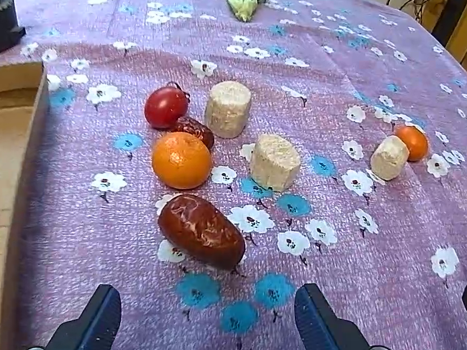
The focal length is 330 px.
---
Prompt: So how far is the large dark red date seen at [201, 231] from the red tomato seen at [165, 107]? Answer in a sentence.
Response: Between the large dark red date seen at [201, 231] and the red tomato seen at [165, 107], the distance is 10.2 cm.

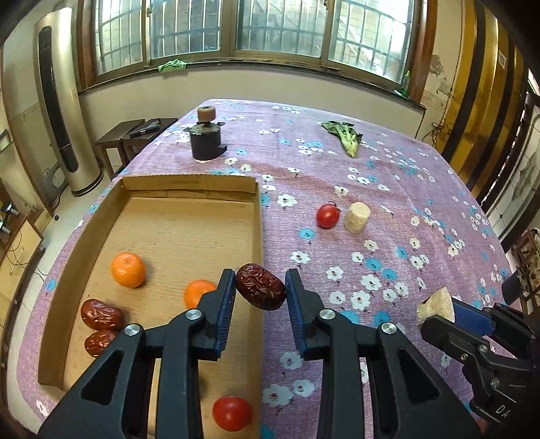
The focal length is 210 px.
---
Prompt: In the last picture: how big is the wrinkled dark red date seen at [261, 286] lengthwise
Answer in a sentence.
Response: At its longest, the wrinkled dark red date seen at [261, 286] measures roughly 3.2 cm.

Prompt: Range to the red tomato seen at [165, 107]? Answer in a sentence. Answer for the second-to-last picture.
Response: Looking through the camera, the red tomato seen at [165, 107] is about 22.0 cm away.

